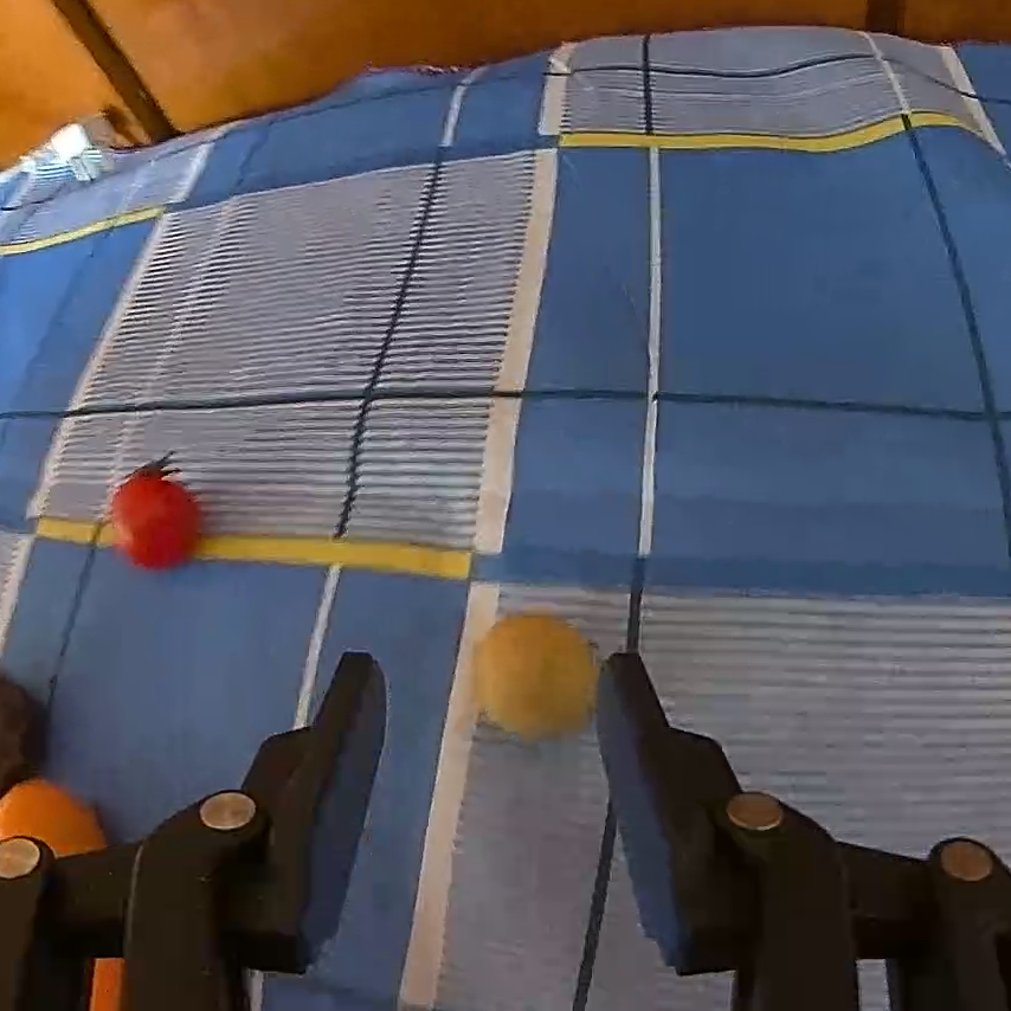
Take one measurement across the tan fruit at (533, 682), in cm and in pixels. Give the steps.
Actual span ~ 2.8 cm
Edges: (526, 740), (542, 612)
Apparent span = sqrt((542 - 526)**2 + (740 - 612)**2) = 129 px
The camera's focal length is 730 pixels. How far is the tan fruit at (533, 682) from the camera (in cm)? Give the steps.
Distance from the camera = focal length * actual span / apparent span = 730 * 2.8 / 129 = 15.8 cm
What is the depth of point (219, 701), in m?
0.178
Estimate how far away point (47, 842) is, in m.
0.143
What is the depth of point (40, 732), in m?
0.183
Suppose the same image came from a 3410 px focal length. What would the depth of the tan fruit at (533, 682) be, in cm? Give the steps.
Distance from the camera = focal length * actual span / apparent span = 3410 * 2.8 / 129 = 74.0 cm
